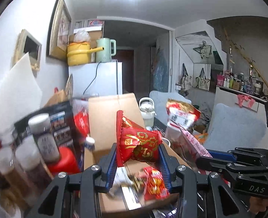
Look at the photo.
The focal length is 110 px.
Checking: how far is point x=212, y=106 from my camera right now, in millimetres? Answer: Depth: 1847 mm.
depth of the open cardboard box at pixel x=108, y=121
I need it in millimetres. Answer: Roughly 453 mm.
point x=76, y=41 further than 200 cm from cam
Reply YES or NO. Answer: NO
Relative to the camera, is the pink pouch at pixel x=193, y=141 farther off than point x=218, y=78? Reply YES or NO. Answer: NO
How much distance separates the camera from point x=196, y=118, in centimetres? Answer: The depth is 41.8 cm.
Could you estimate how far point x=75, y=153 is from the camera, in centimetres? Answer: About 35.5 cm.
